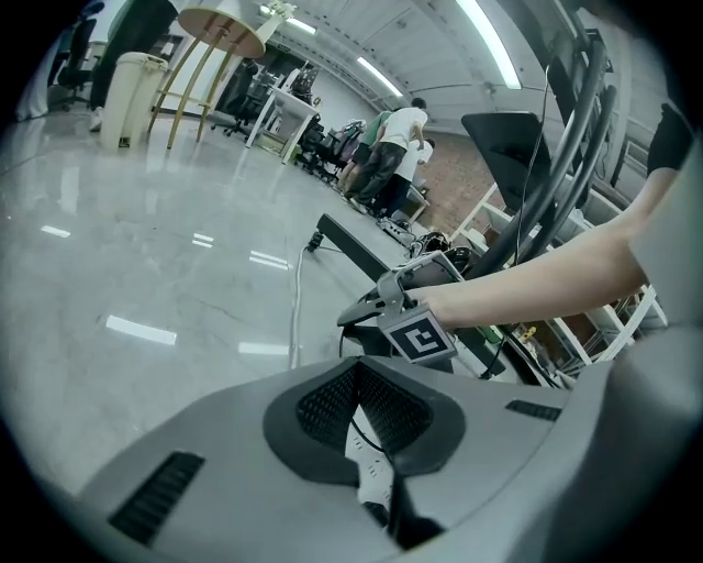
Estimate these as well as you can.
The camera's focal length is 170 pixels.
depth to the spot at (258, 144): 1.65 m
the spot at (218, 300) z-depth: 0.20 m
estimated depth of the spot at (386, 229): 1.56 m
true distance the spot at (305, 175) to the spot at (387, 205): 1.03 m
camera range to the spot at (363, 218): 1.43 m
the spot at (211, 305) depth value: 0.19 m
